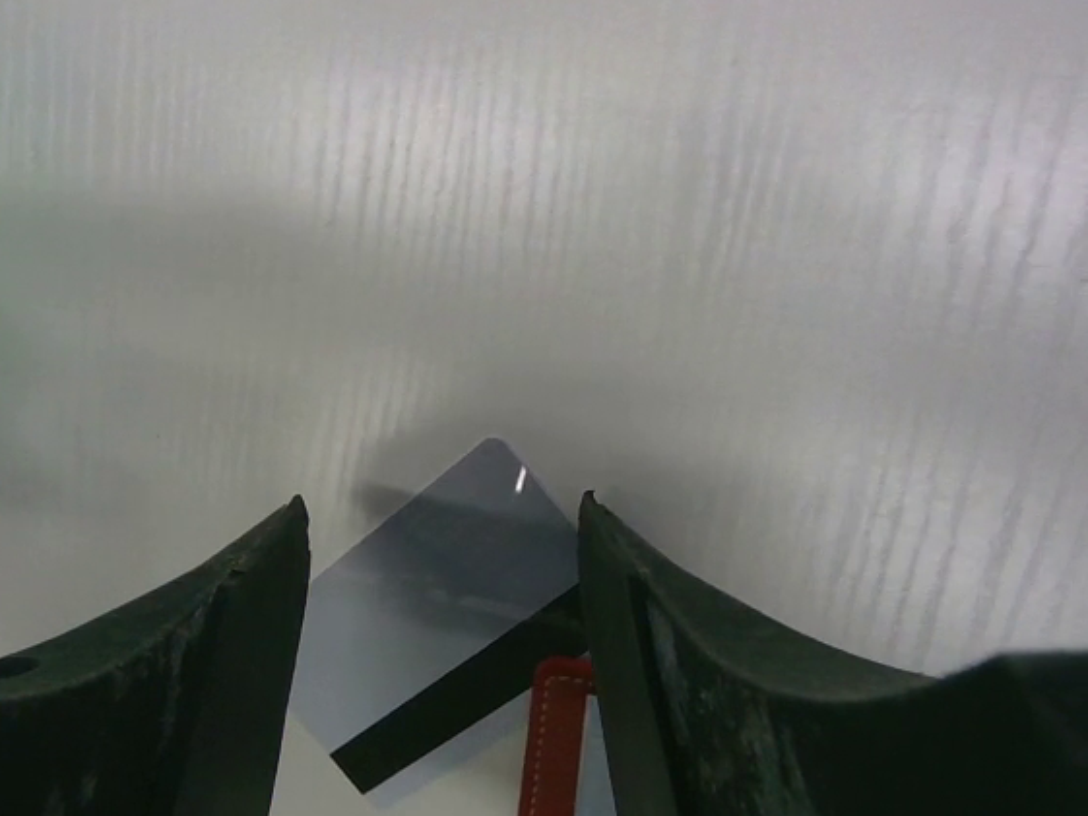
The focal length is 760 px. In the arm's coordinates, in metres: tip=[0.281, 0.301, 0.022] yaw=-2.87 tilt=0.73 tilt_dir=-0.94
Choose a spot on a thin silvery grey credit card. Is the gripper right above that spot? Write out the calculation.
Thin silvery grey credit card: at (431, 625)
Spot straight below the gripper: (457, 512)
Error right in the picture ≈ -0.006 m
Error up in the picture ≈ -0.026 m
Picture right, in the arm's axes = (cos(yaw), sin(yaw)) = (cos(-2.87), sin(-2.87)) = (-0.963, -0.268)
Picture up, in the arm's axes = (-sin(yaw), cos(yaw)) = (0.268, -0.963)
Move = error right × picture right + error up × picture up = -0.006 × (-0.963, -0.268) + (-0.026) × (0.268, -0.963) = (-0.001, 0.027) m
Target = tip + move = (0.281, 0.301) + (-0.001, 0.027) = (0.280, 0.328) m
Distance to move = √((-0.001)² + 0.027²) = 0.027 m
Lined up (within 0.02 m)? 0.027 ≥ 0.02, so no
